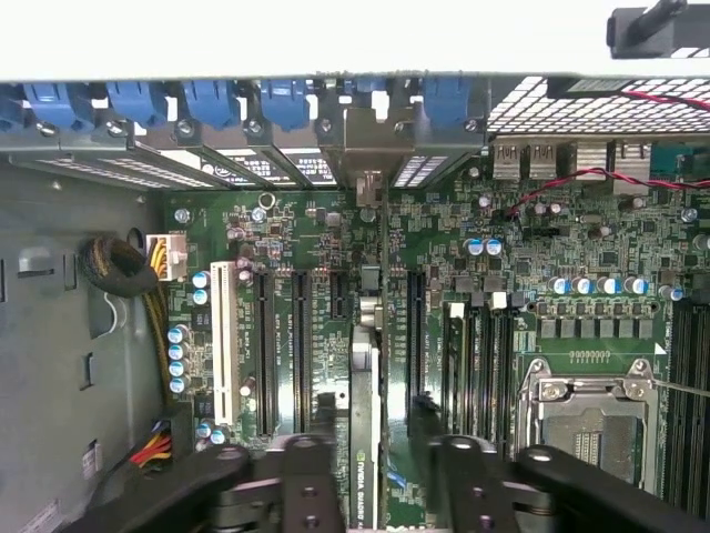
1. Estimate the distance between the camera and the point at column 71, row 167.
15.1 centimetres.
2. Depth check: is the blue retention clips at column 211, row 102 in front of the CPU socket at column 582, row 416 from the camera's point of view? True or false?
True.
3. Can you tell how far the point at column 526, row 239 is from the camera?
23.1 centimetres.
